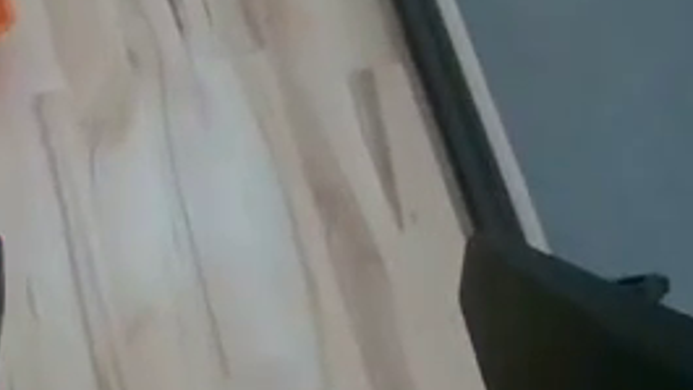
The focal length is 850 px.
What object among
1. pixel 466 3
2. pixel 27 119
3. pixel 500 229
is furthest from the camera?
pixel 466 3

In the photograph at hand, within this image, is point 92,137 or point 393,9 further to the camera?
point 393,9

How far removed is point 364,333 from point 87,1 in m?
0.260

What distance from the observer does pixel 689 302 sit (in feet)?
5.316

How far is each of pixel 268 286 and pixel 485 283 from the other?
0.401 meters

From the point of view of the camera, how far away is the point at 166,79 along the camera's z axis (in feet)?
1.668

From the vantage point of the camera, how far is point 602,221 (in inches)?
62.92

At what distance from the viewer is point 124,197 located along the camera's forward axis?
482 millimetres

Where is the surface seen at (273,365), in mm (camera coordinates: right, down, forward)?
(-43, 95, 492)

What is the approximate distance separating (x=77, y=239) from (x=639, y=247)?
1312mm

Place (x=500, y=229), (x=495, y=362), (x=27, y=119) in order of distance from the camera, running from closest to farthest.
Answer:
1. (x=495, y=362)
2. (x=27, y=119)
3. (x=500, y=229)

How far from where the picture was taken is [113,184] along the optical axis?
48.2 centimetres

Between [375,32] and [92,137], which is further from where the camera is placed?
[375,32]

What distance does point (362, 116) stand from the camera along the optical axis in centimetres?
55.0

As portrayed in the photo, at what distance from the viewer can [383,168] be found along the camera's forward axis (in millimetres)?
547

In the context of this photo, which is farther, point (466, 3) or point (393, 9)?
point (466, 3)

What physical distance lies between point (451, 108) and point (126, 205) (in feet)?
0.705

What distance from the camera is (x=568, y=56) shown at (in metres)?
1.664

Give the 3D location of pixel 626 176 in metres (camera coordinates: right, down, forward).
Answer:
(0.476, -0.037, 1.641)

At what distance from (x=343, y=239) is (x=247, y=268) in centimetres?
6.3

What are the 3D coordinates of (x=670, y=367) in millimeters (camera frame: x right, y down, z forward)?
(26, 14, 78)

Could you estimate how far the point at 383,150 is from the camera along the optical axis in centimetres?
55.0

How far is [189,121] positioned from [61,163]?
8.2 centimetres
